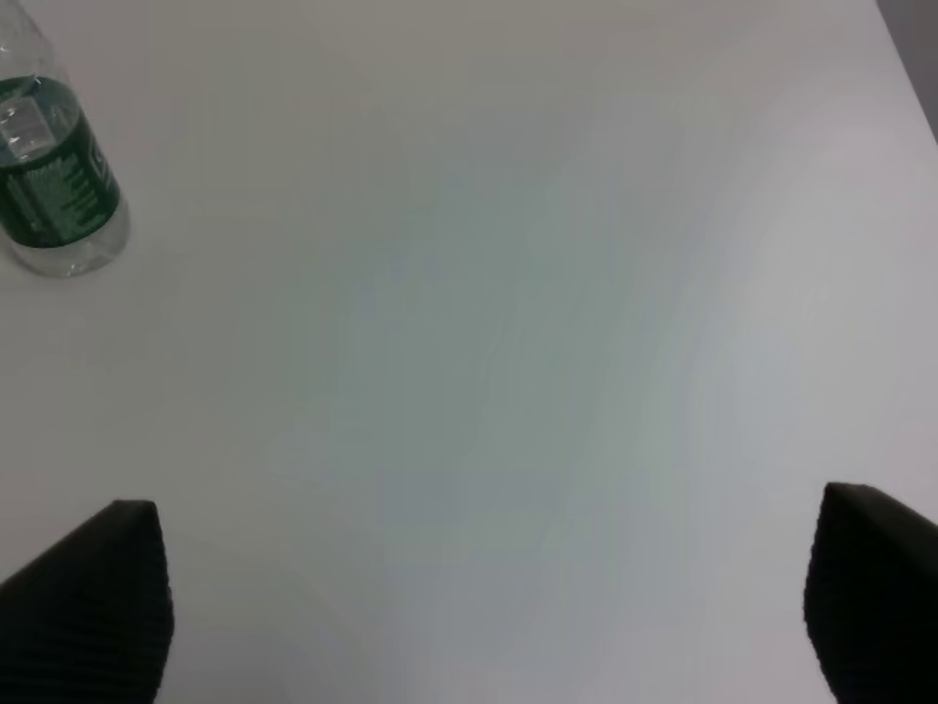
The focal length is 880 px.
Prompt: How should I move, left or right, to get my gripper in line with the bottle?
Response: left

